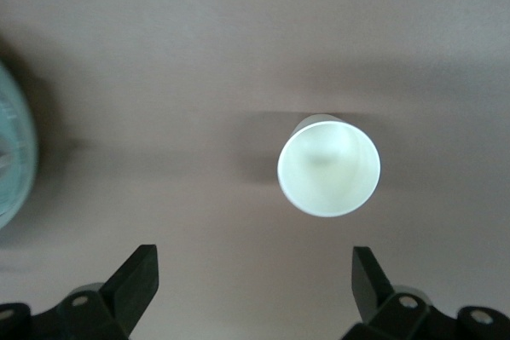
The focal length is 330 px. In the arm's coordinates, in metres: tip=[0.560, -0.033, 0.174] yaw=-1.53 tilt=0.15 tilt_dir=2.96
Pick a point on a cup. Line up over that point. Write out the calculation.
Cup: at (328, 167)
Spot straight below the gripper: (271, 159)
Gap right in the image ≈ 0.059 m
Gap up in the image ≈ -0.007 m
Image right, in the arm's axes = (cos(yaw), sin(yaw)) = (cos(-1.53), sin(-1.53)) = (0.041, -0.999)
Image up, in the arm's axes = (-sin(yaw), cos(yaw)) = (0.999, 0.041)
Move = gap right * image right + gap up * image up = 0.059 * (0.041, -0.999) + (-0.007) * (0.999, 0.041) = (-0.005, -0.059) m
New position = tip + move = (0.560, -0.033) + (-0.005, -0.059) = (0.555, -0.092) m
Distance to move = sqrt((-0.005)^2 + (-0.059)^2) = 0.059 m
Lined up before the move (within 0.02 m)? 0.059 >= 0.02, so no
